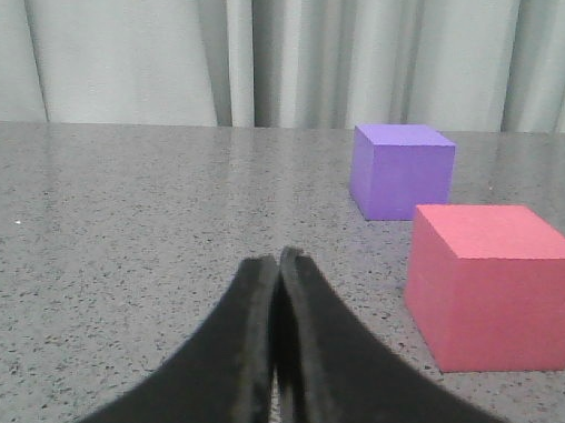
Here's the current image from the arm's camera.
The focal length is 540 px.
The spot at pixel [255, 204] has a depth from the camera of 43 cm.
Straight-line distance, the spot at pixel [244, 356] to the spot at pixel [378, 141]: 33 cm.
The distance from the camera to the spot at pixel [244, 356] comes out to 8 cm.
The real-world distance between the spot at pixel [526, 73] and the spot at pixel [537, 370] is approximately 51 cm.
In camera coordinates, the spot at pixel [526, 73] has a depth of 67 cm.
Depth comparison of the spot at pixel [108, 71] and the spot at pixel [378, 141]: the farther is the spot at pixel [108, 71].
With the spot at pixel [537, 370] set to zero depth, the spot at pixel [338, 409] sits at -20 cm.
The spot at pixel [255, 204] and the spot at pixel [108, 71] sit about 31 cm from each other.
